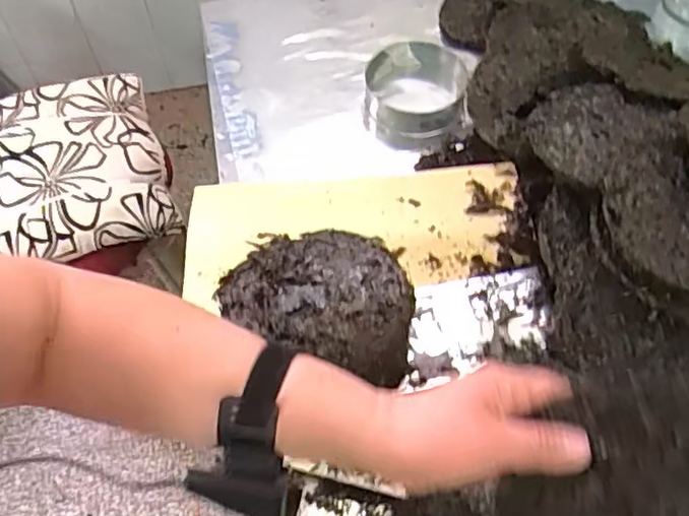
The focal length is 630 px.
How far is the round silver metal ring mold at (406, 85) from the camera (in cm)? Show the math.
Endpoints: (416, 41), (416, 151)
Physical size ≈ 18.4 cm
Apparent size = 151 − 41 = 110 px
Distance from the camera = focal length × physical size ÷ apparent size = 630 × 18.4 ÷ 110 = 105.4 cm
